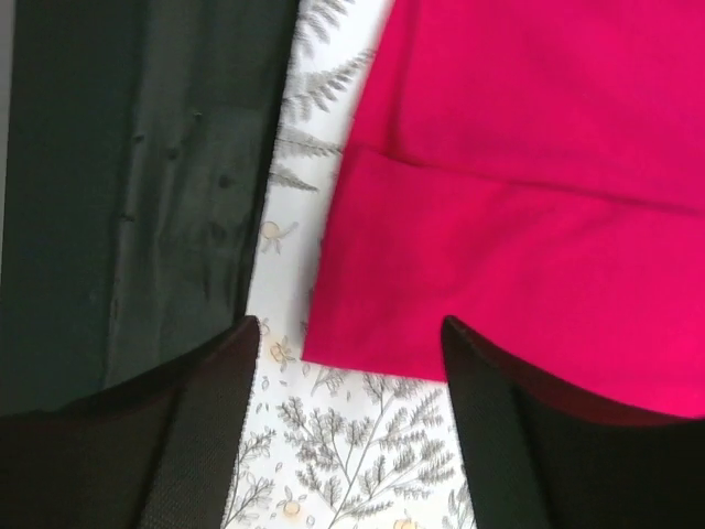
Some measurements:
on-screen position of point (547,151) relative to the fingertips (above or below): Above.
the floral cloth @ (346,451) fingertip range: 5 in.
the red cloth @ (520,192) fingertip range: 5 in.
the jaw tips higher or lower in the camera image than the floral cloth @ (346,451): Higher.
